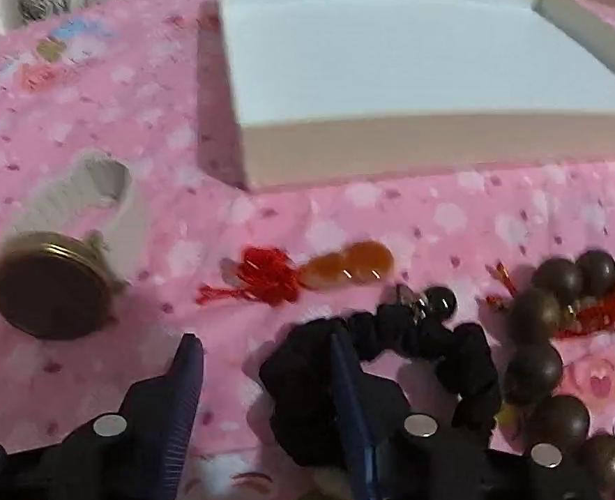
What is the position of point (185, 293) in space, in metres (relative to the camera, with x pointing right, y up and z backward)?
(-0.042, -0.015, -0.145)

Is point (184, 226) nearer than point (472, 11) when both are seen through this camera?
Yes

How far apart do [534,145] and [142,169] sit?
0.18 meters

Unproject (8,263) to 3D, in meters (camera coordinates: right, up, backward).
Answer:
(-0.092, -0.005, -0.111)

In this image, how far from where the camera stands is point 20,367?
122 millimetres

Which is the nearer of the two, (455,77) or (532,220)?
(532,220)

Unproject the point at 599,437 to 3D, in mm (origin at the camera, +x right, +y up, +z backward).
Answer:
(89, -56, -98)

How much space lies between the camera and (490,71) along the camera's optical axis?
0.832 feet

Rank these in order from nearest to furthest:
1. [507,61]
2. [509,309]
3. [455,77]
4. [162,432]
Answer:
1. [162,432]
2. [509,309]
3. [455,77]
4. [507,61]

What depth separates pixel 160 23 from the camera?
0.30 meters

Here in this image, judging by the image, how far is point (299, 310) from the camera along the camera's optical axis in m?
0.14

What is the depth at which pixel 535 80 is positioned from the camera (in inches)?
9.91

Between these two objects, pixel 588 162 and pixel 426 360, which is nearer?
pixel 426 360

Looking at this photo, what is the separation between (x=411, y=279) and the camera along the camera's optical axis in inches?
5.91

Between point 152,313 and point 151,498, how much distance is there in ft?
0.28

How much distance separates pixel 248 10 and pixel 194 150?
0.616 feet

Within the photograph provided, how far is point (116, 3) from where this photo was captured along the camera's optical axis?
329 millimetres

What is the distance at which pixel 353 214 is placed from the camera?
0.17 m

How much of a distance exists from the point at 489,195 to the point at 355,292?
8.2 cm

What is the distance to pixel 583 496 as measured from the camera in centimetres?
5.6

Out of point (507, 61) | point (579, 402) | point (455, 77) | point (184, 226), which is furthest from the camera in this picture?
point (507, 61)

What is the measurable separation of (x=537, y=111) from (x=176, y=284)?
166mm

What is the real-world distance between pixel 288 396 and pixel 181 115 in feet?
0.55
